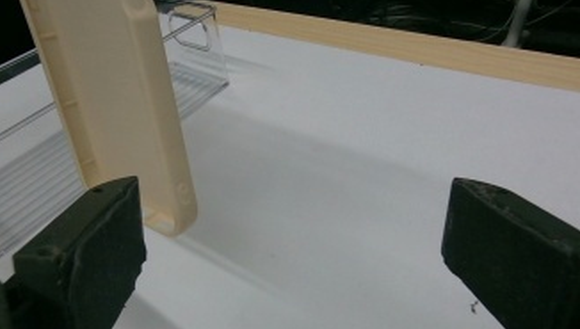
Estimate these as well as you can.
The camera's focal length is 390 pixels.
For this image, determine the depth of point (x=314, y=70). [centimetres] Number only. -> 37.6
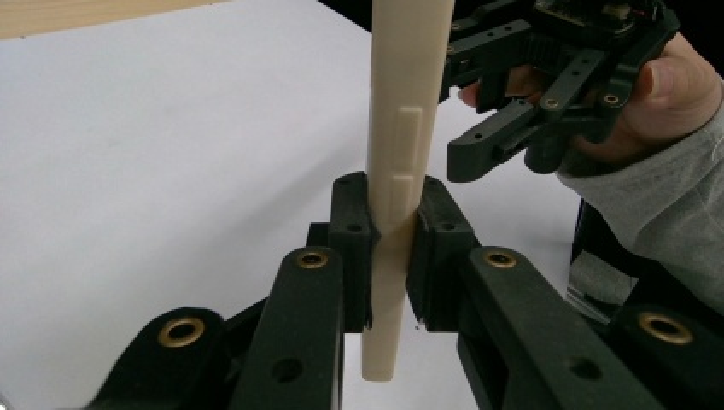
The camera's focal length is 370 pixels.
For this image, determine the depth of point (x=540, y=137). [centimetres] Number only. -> 16.5
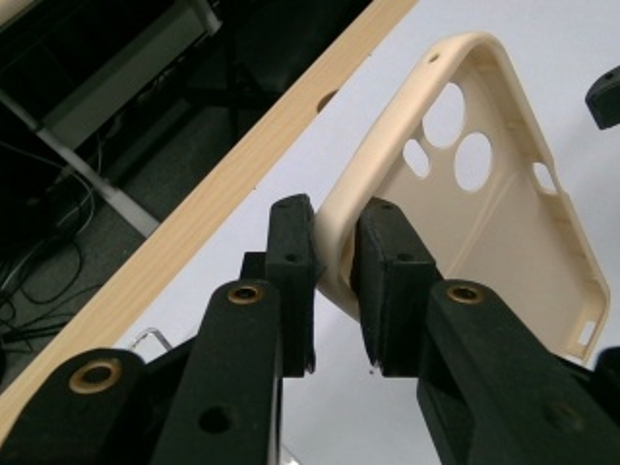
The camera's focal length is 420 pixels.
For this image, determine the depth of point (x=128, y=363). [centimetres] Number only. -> 6.1
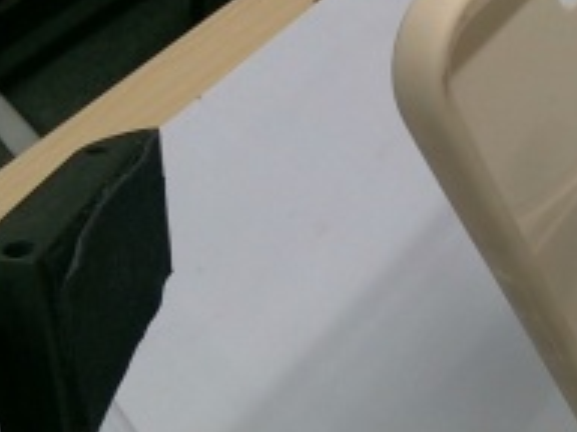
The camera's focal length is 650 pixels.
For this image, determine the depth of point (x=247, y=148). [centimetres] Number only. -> 38.5
